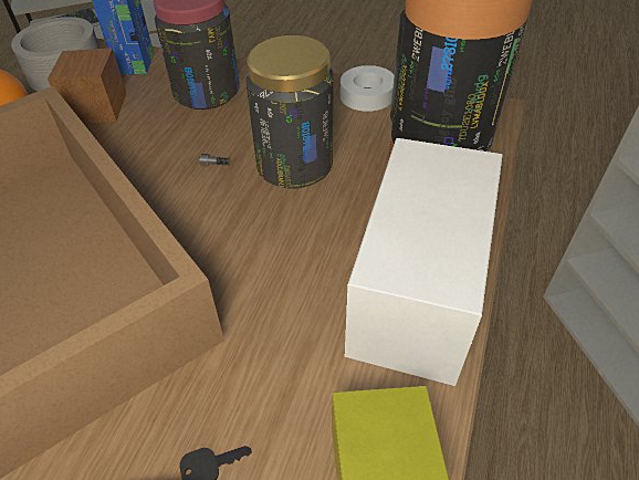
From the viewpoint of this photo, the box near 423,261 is 13 inches away.
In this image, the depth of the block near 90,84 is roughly 22 inches.
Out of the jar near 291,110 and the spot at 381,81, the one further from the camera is the spot at 381,81.
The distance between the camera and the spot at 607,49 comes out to 92 inches.
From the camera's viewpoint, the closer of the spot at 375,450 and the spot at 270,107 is the spot at 375,450.
